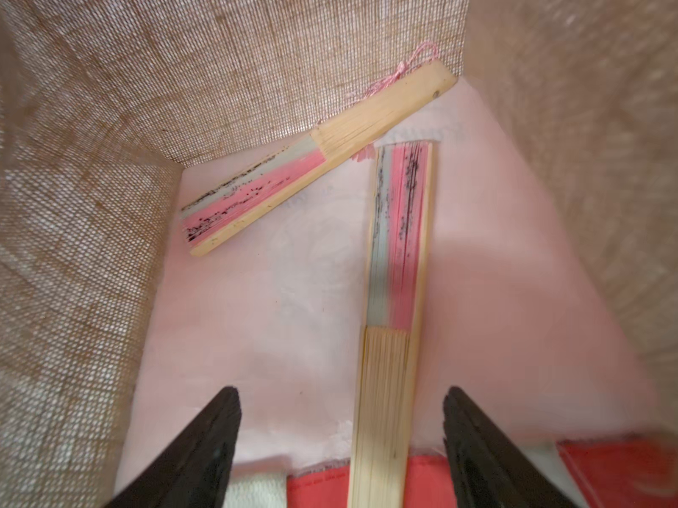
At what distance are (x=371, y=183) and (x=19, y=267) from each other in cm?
18.2

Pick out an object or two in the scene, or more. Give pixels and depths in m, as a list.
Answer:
- pink fan (396, 271): 0.157 m

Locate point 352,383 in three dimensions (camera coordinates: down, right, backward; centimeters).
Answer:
(6.5, 0.7, -15.6)

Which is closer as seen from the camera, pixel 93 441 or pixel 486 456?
pixel 486 456

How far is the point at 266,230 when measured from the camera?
0.19 m

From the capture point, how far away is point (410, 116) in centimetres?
19.2

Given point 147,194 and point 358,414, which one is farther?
point 147,194

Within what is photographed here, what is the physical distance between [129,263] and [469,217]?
210 millimetres

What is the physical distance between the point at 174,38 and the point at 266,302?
6.18 inches

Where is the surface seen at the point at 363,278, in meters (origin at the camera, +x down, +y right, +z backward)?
(0.013, 0.014, -0.162)

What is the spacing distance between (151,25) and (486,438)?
23.5 centimetres

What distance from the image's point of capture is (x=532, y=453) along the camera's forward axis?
130mm

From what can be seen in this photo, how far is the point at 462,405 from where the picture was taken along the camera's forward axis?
0.282 feet

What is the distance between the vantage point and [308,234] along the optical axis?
0.589 feet

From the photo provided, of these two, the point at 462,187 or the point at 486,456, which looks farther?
the point at 462,187

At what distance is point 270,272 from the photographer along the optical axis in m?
0.18

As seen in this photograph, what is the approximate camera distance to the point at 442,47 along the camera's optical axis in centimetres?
18.8

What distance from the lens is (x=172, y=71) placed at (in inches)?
7.03
